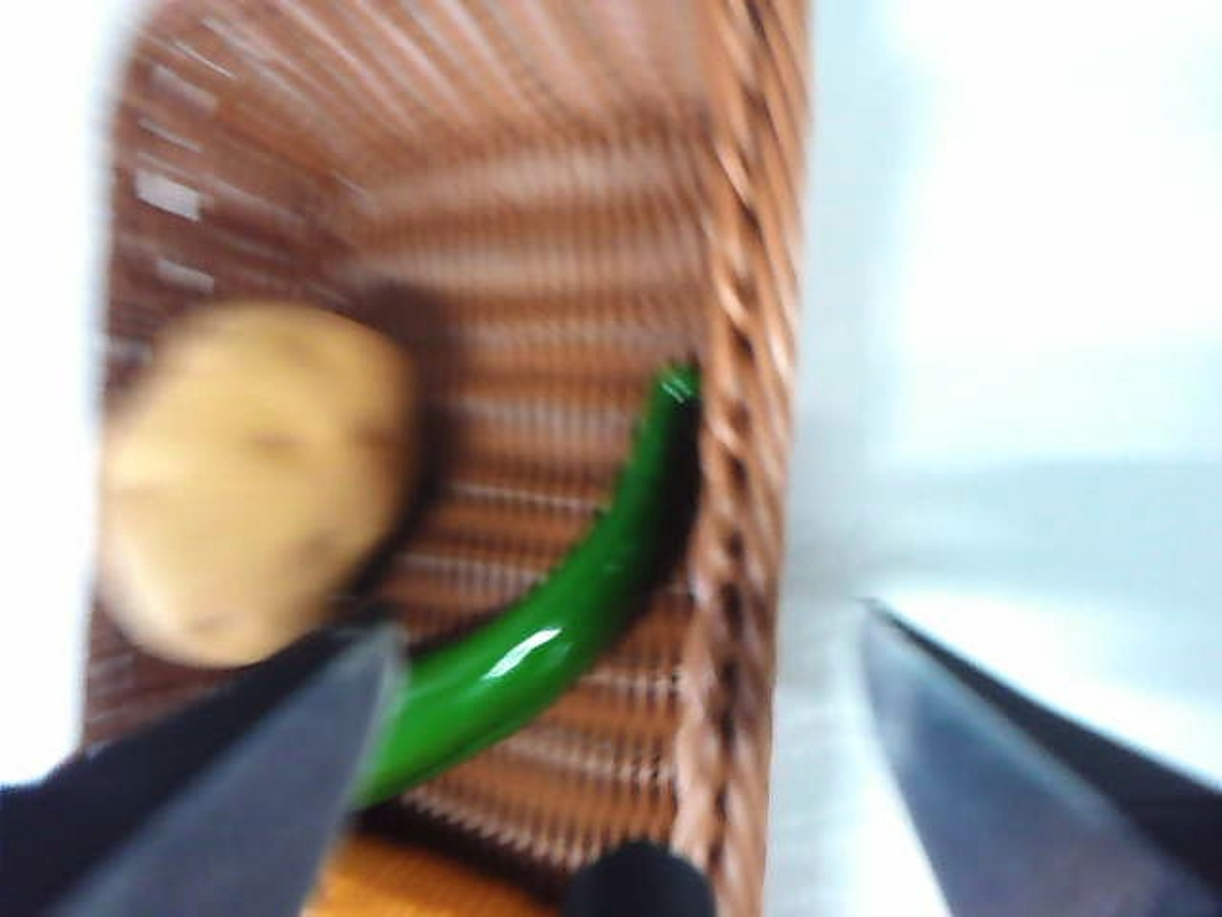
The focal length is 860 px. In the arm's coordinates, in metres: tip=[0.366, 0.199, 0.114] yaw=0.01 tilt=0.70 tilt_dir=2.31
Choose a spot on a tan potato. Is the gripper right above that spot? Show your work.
Tan potato: at (247, 478)
Where the gripper would land: (633, 662)
Offset right in the image ≈ -0.100 m
Offset up in the image ≈ 0.031 m
Image right, in the arm's axes = (cos(yaw), sin(yaw)) = (cos(0.01), sin(0.01)) = (1.000, 0.010)
Image up, in the arm's axes = (-sin(yaw), cos(yaw)) = (-0.010, 1.000)
Move = offset right * image right + offset up * image up = -0.100 * (1.000, 0.010) + 0.031 * (-0.010, 1.000) = (-0.100, 0.030) m
Goal = tip + move = (0.366, 0.199) + (-0.100, 0.030) = (0.266, 0.229) m
Distance to move = sqrt((-0.100)^2 + 0.030^2) = 0.104 m
Lined up (within 0.02 m)? 0.104 >= 0.02, so no
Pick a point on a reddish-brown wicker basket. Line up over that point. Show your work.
Reddish-brown wicker basket: at (743, 381)
Where the gripper would land: (633, 662)
Offset right in the image ≈ 0.010 m
Offset up in the image ≈ 0.043 m
Image right, in the arm's axes = (cos(yaw), sin(yaw)) = (cos(0.01), sin(0.01)) = (1.000, 0.010)
Image up, in the arm's axes = (-sin(yaw), cos(yaw)) = (-0.010, 1.000)
Move = offset right * image right + offset up * image up = 0.010 * (1.000, 0.010) + 0.043 * (-0.010, 1.000) = (0.010, 0.043) m
Goal = tip + move = (0.366, 0.199) + (0.010, 0.043) = (0.376, 0.242) m
Distance to move = sqrt(0.010^2 + 0.043^2) = 0.044 m
Lined up before moving (within 0.02 m)? 0.044 >= 0.02, so no
